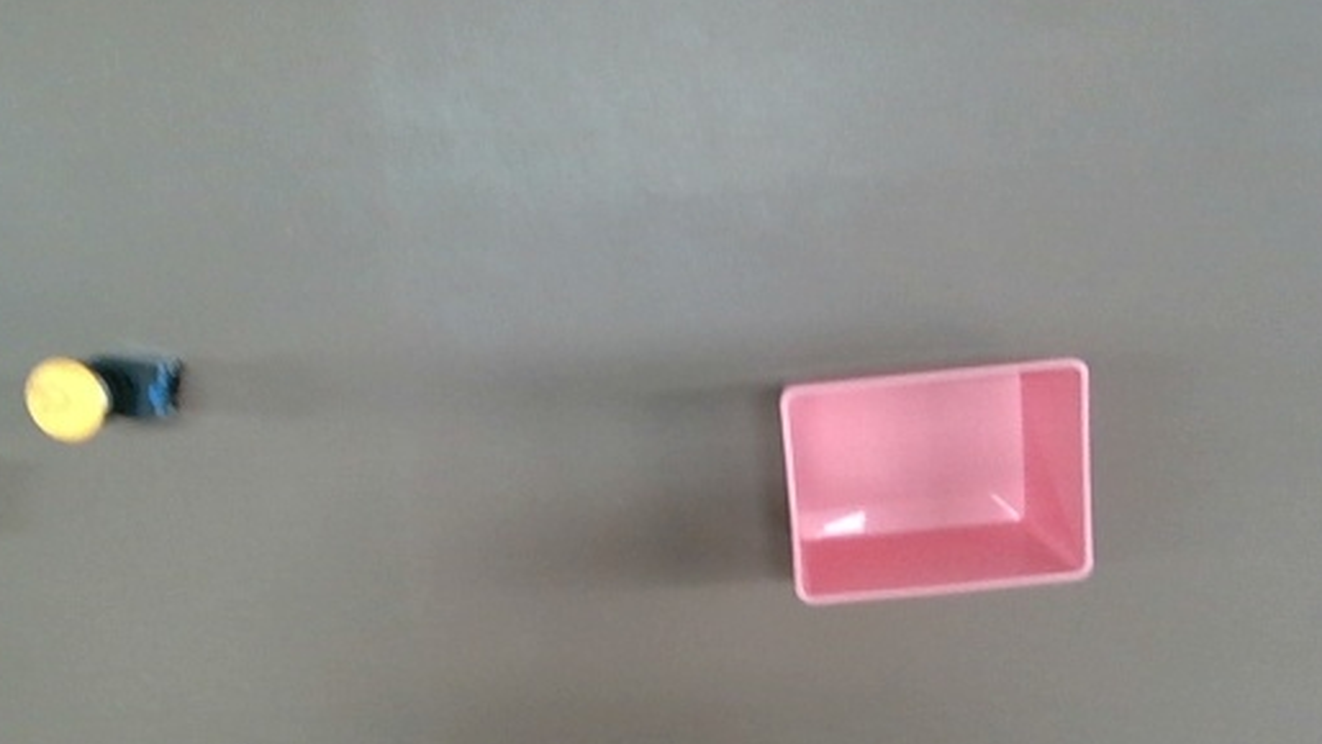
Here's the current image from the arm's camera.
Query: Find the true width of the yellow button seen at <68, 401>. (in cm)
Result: roughly 4.2 cm
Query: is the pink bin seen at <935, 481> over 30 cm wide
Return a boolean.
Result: false
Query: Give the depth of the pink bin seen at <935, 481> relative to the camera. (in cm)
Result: roughly 54.4 cm
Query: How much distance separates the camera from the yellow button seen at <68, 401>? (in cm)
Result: roughly 47.7 cm
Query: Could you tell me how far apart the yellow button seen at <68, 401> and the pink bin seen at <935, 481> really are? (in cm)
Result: roughly 44.6 cm
